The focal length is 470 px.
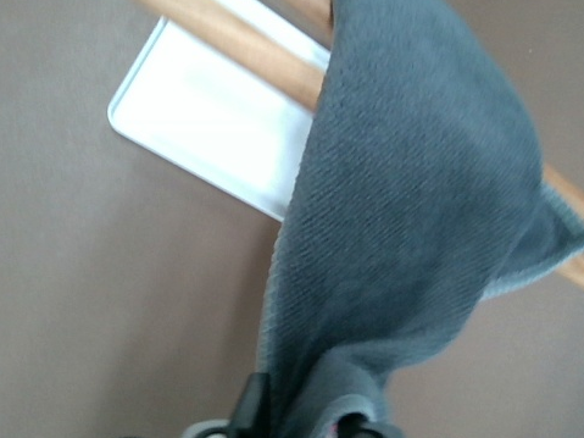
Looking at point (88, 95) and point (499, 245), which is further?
point (88, 95)

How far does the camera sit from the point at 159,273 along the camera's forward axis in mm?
277

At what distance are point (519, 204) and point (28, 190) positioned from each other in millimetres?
238

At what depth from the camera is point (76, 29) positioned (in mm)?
261

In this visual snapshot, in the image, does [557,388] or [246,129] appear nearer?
[246,129]

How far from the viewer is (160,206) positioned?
0.904 feet

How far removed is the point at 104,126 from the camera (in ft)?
0.87

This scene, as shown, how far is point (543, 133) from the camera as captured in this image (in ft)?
1.16

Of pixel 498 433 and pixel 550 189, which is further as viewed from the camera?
pixel 498 433

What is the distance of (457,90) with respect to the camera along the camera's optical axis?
0.16m

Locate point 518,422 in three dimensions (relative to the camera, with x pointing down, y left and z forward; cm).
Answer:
(16.2, -18.0, 35.8)

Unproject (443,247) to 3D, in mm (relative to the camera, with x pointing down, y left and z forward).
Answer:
(10, -53, 162)

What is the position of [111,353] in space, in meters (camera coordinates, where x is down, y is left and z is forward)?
(0.075, 0.100, 0.272)

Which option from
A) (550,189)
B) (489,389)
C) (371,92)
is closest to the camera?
(371,92)

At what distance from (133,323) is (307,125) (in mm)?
155

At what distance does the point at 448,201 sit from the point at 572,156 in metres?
0.27

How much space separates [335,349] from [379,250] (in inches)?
1.44

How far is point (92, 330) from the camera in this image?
0.882ft

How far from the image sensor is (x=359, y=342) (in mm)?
162

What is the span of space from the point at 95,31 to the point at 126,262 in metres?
0.13

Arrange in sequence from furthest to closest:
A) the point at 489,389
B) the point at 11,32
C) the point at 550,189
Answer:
the point at 489,389
the point at 11,32
the point at 550,189

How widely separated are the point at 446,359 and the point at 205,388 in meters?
0.17

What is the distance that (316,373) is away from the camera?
150mm
